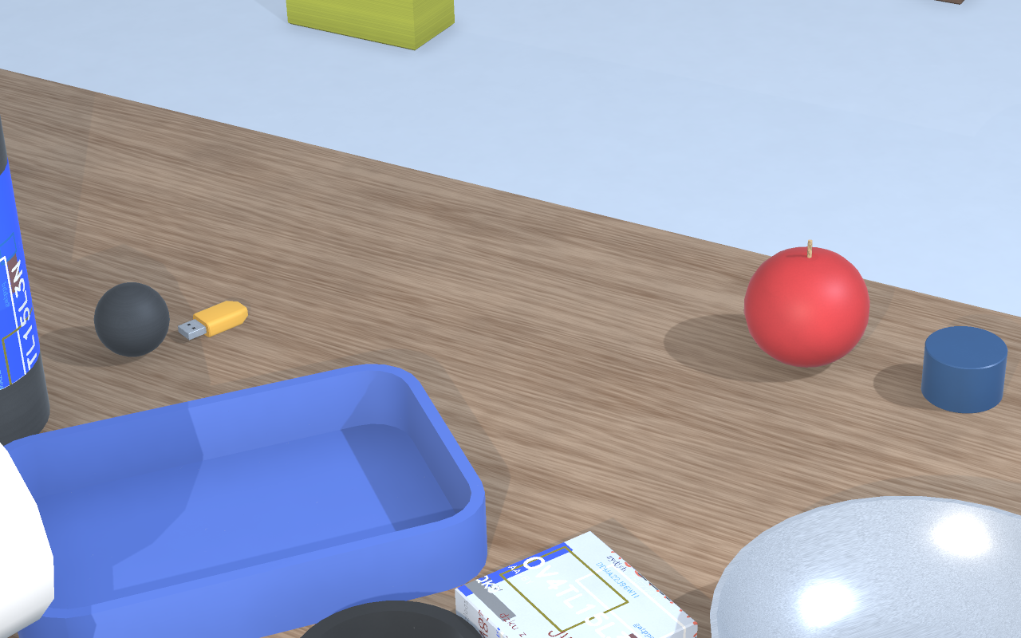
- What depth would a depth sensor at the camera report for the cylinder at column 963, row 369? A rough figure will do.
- About 1115mm.
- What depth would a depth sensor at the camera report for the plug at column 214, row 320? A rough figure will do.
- About 1217mm.
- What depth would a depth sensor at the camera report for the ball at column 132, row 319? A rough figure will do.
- About 1176mm.
